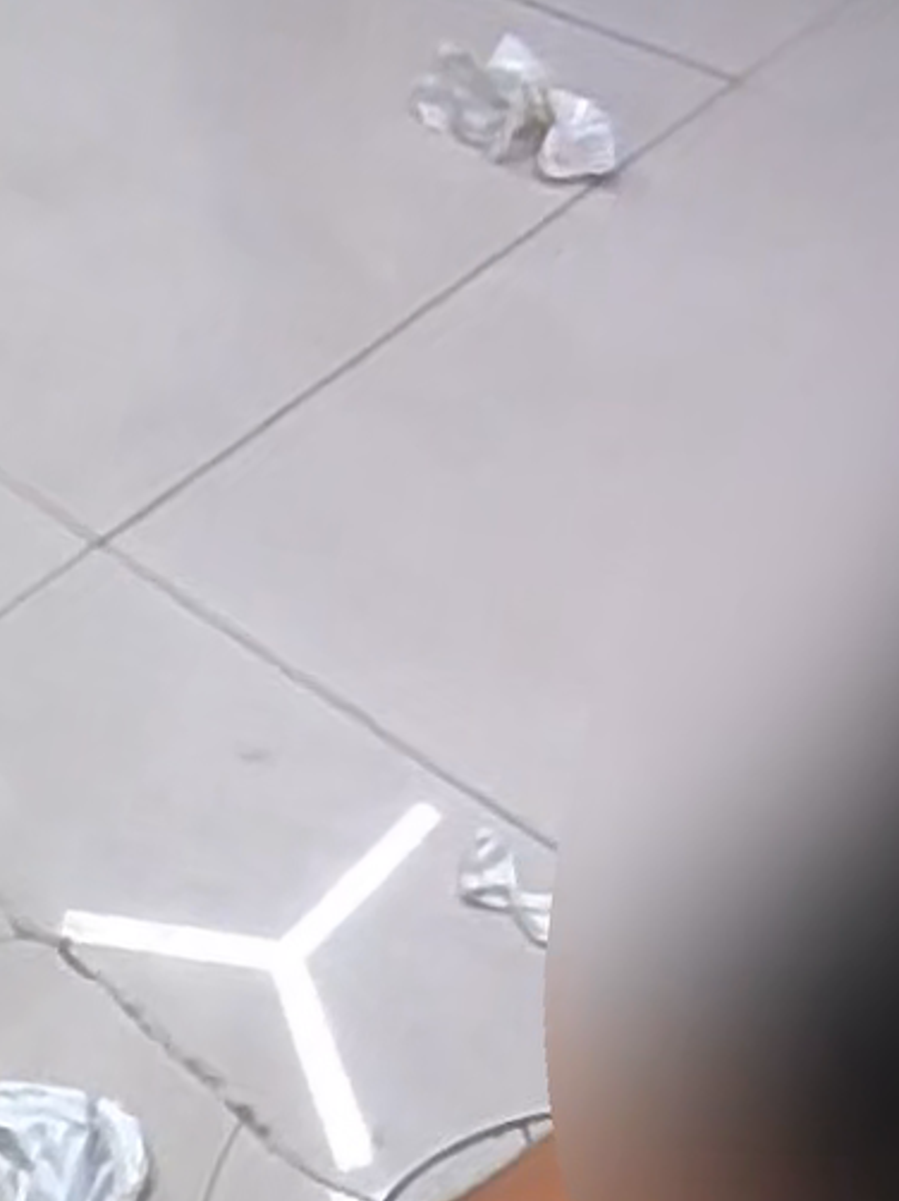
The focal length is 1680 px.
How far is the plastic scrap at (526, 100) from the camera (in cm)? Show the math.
Edges: (429, 64), (620, 164)
Physical span ≈ 15.0 cm
Apparent span = √((620 − 429)² + (164 − 64)²) = 216 px
Distance = focal length × physical span ÷ apparent span = 1680 × 15.0 ÷ 216 = 116.7 cm
